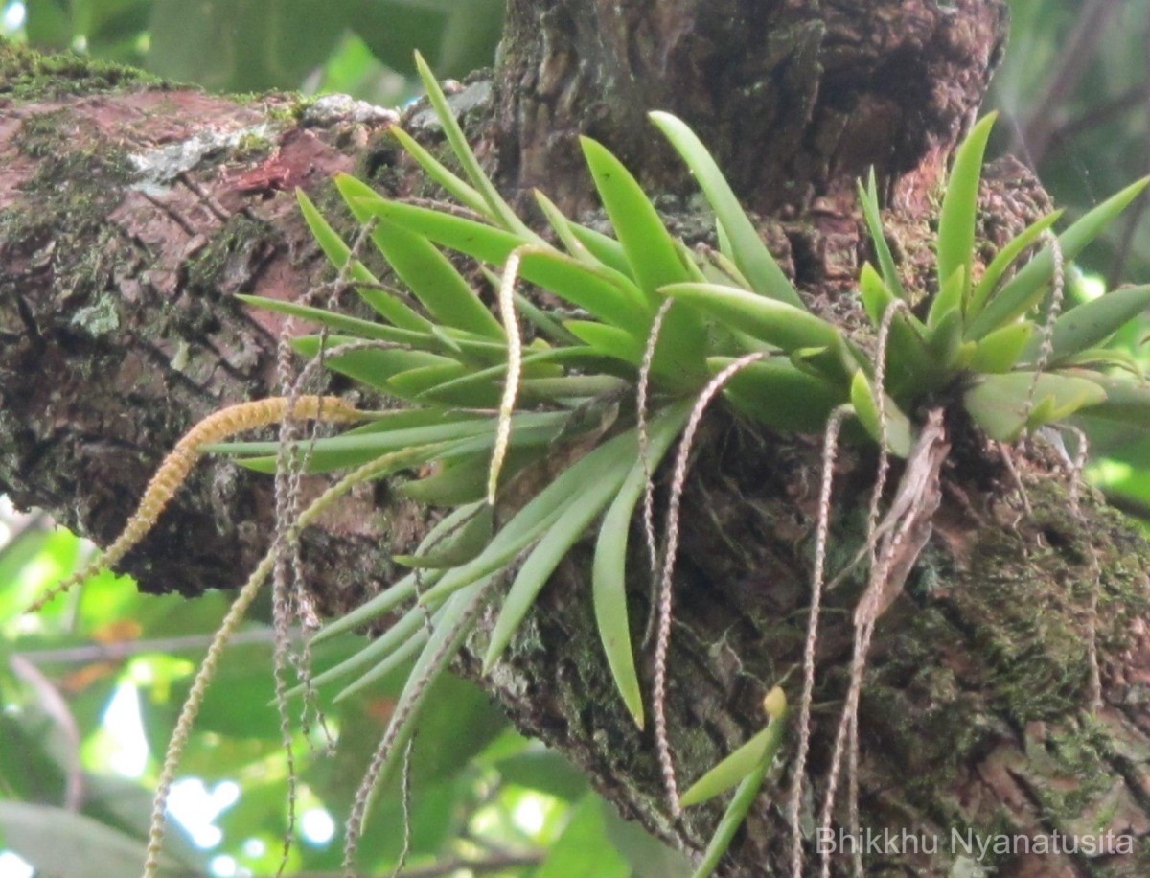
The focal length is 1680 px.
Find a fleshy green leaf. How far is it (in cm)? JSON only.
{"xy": [533, 264], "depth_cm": 35.7}
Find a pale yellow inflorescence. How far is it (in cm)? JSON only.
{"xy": [188, 460], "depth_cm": 38.0}
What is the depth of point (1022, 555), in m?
0.379
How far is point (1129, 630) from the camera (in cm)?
37.1
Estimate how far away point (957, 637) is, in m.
0.366
